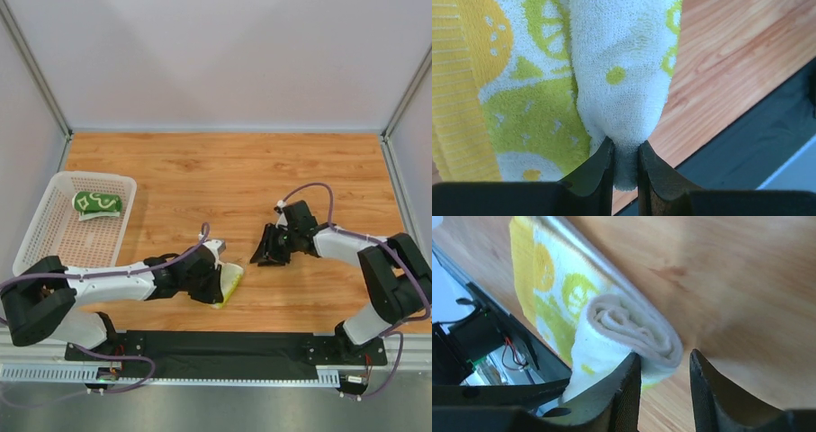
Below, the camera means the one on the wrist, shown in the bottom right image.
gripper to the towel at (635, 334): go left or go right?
The towel at (635, 334)? left.

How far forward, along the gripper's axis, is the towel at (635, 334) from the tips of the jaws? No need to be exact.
7 mm.

